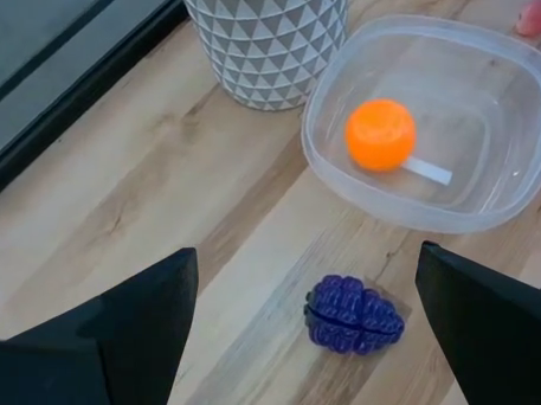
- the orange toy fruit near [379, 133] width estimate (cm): 5.0
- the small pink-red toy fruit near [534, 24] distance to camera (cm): 34.1
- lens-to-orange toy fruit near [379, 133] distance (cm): 27.8
